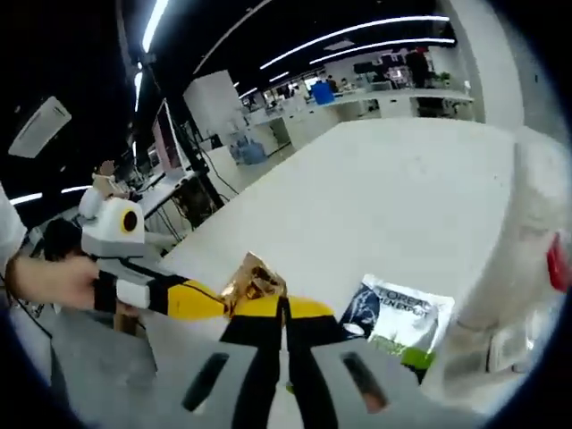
the sachet seen at (399, 320) range from camera: 141 mm
the white table seen at (393, 188) range from camera: 320 mm
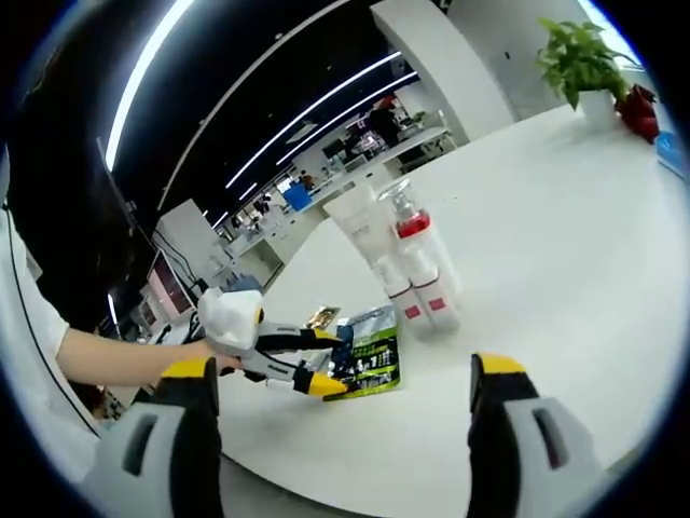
the point at (447, 120) range from camera: 2264 mm
the point at (250, 250) range from camera: 3865 mm
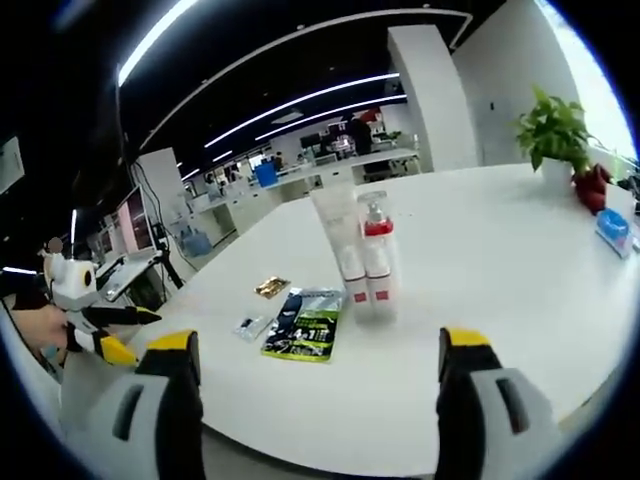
the tall white tube seen at (335, 232) range from camera: 282 mm
the point at (467, 113) range from camera: 1777 mm
